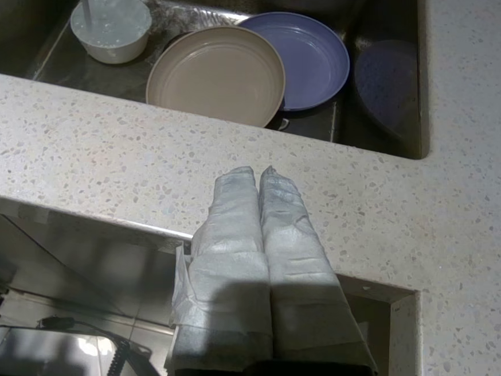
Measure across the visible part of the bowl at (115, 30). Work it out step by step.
Actual size ≈ 11.2 cm
Edge pixels: (71, 30), (149, 30)
Size in the image = 149 - 71 = 78 px
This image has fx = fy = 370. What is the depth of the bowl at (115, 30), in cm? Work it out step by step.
Distance from the camera = focal length * actual size / size in the image = 370 * 11.2 / 78 = 53.1 cm
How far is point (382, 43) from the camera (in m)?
0.41
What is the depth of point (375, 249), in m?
0.24
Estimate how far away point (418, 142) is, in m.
0.28
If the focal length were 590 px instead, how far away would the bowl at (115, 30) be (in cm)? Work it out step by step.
Distance from the camera = focal length * actual size / size in the image = 590 * 11.2 / 78 = 84.7 cm
